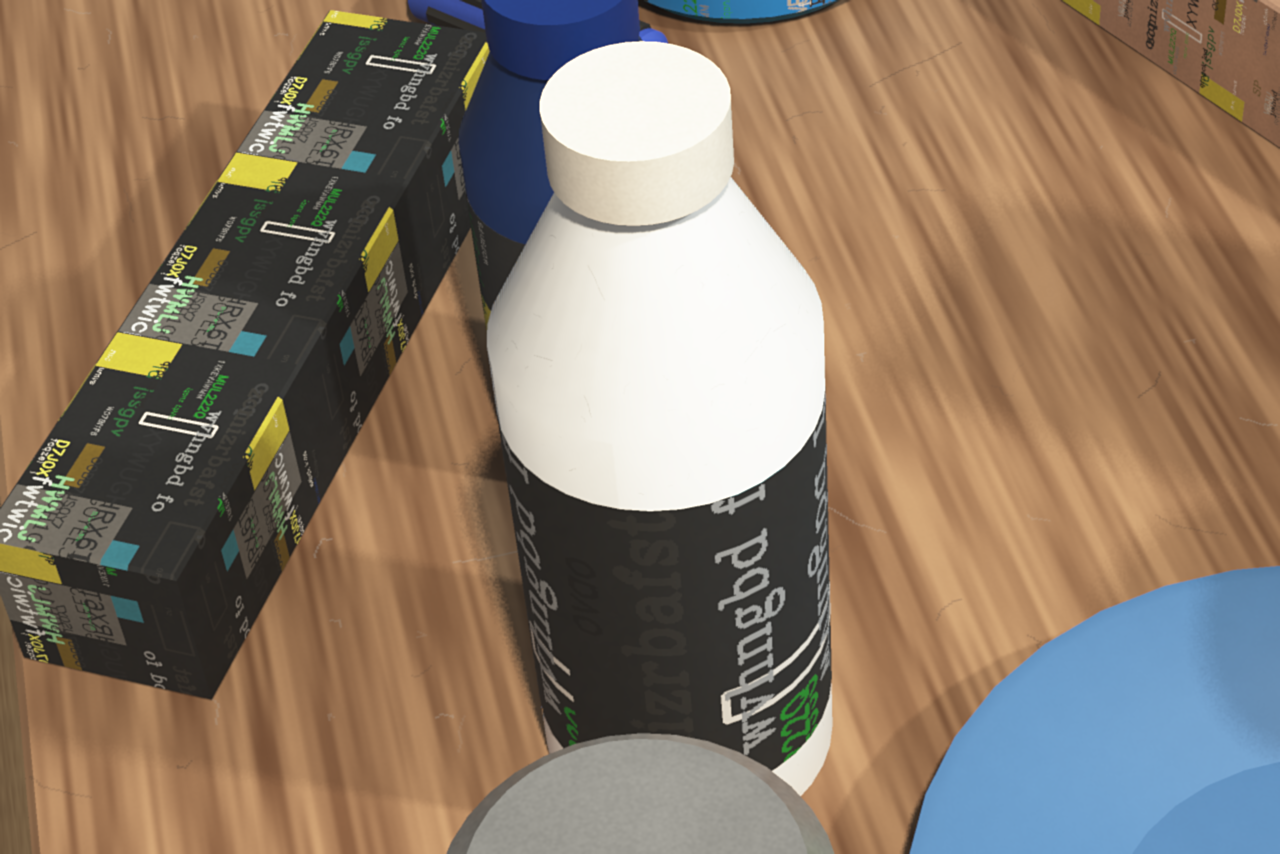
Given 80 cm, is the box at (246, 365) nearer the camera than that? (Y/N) Y.
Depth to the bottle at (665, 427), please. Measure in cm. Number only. 41.6
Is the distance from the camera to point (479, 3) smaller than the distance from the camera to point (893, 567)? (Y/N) N.
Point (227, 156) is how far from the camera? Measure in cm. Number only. 65.2
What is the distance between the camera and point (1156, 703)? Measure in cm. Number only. 49.6
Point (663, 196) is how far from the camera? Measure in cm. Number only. 39.7
